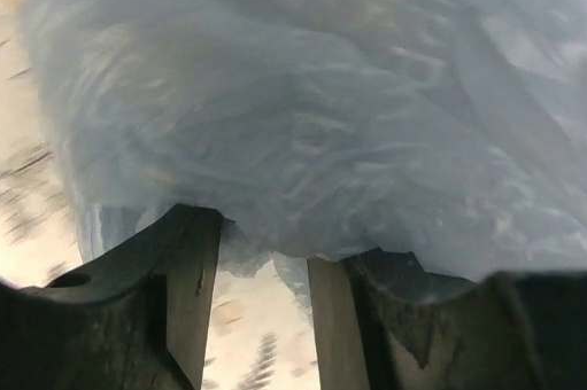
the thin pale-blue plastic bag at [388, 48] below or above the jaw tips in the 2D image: Above.
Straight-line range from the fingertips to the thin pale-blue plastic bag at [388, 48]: 0.056 m.
